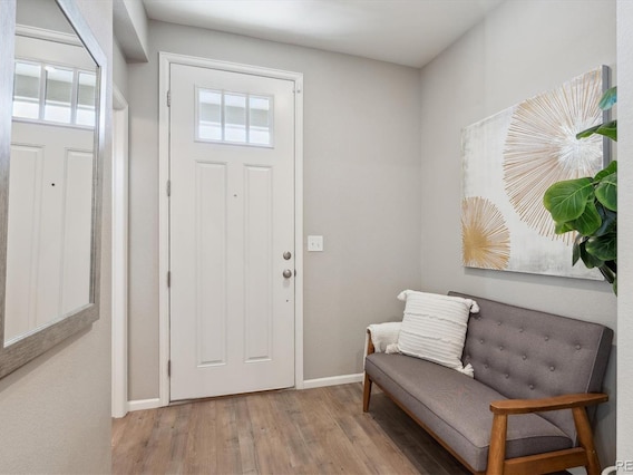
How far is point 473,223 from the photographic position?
8.07ft

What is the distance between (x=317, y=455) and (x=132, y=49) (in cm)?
276

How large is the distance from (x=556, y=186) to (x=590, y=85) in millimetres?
829

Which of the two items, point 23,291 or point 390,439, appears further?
point 390,439

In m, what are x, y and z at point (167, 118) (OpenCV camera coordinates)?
(-1.06, -0.85, 2.58)

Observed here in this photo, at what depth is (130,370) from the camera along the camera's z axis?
8.26 feet

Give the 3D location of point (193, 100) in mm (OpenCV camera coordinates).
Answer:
(-901, -1005, 2641)

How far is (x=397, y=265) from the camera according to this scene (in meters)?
3.10

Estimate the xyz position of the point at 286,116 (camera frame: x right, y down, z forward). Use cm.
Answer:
(-23, -97, 283)

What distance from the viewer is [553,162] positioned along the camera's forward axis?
6.10 ft

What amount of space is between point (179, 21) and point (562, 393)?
3263 mm

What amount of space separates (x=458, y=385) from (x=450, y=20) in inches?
95.5

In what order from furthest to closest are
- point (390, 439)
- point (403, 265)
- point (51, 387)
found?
point (403, 265) > point (390, 439) > point (51, 387)

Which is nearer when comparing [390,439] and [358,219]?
[390,439]

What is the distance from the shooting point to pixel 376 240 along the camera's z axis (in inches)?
120

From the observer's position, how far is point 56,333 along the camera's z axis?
988mm

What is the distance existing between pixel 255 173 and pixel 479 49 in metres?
1.85

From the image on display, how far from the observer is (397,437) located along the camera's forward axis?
214 cm

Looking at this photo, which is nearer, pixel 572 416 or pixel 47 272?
pixel 47 272

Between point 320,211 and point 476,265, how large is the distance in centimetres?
126

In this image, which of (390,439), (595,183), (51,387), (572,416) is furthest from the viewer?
(390,439)

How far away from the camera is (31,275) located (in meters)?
0.89

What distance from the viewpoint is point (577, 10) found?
1769mm
